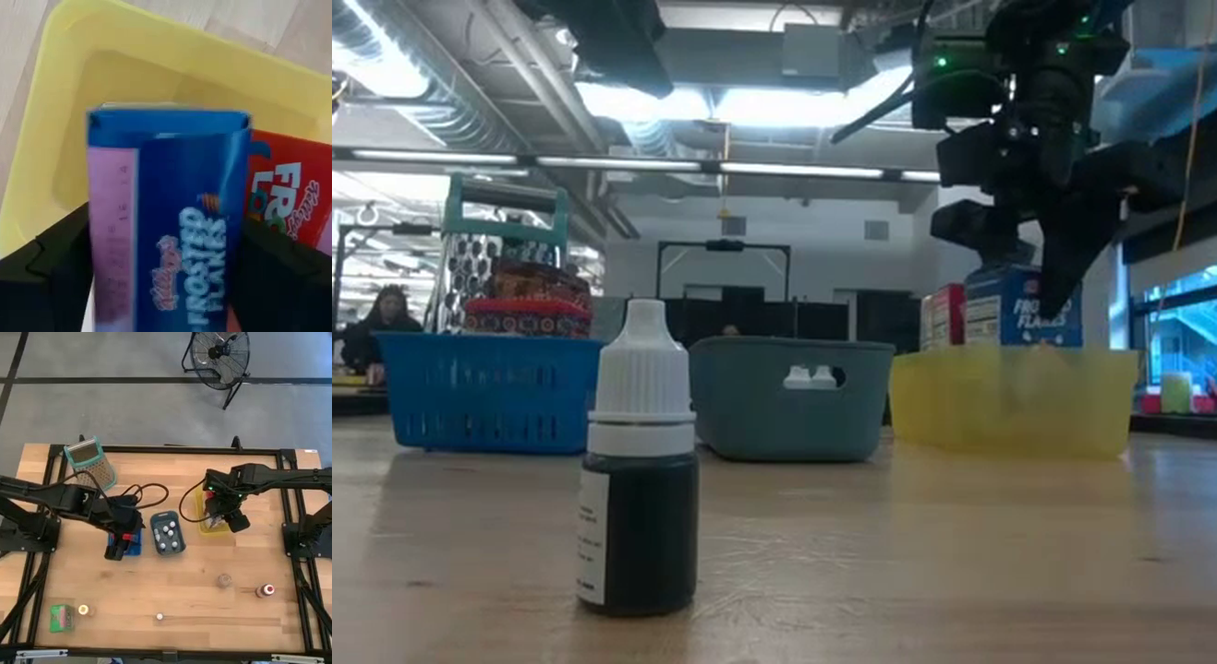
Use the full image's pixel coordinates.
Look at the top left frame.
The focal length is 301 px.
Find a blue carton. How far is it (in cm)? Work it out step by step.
Pixel: (168, 212)
Endpoints: (90, 219), (241, 219)
Size in pixels = 241 - 90 = 151 px
True size: about 3.8 cm
Distance = focal length * true size / size in pixels = 301 * 3.8 / 151 = 7.6 cm
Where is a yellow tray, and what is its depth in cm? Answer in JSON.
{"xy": [111, 83], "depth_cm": 18.9}
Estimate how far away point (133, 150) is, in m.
0.07
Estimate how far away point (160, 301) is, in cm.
7.6
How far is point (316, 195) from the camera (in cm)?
8.5
